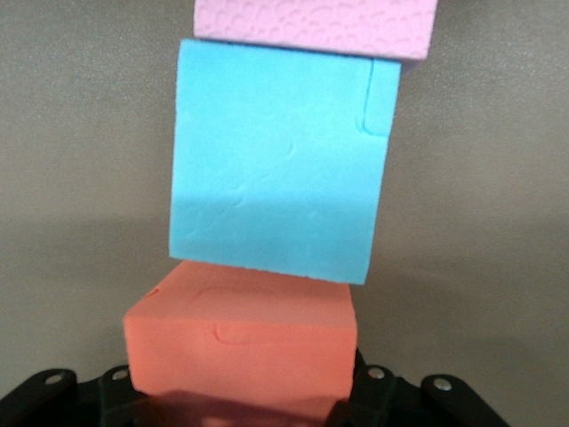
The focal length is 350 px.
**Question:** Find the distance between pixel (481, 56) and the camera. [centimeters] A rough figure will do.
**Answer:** approximately 14 cm

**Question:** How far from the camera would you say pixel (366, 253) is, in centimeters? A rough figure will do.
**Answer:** approximately 10 cm

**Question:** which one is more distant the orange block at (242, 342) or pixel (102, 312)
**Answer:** pixel (102, 312)

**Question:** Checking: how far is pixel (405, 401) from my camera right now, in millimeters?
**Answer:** approximately 104 mm

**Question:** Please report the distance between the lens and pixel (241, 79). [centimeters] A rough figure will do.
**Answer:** approximately 9 cm

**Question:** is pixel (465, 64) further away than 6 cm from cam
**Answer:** yes

